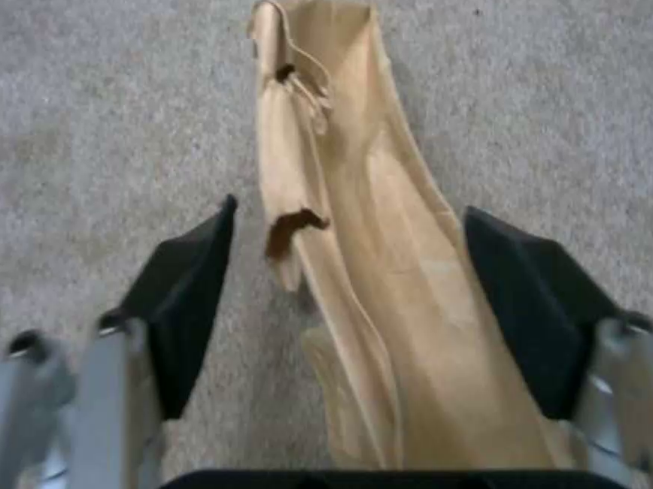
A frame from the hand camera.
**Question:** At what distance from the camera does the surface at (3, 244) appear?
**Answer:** 16.1 cm.

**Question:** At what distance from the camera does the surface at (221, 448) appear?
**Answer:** 13.9 cm.

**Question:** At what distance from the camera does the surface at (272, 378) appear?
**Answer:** 15.0 cm.

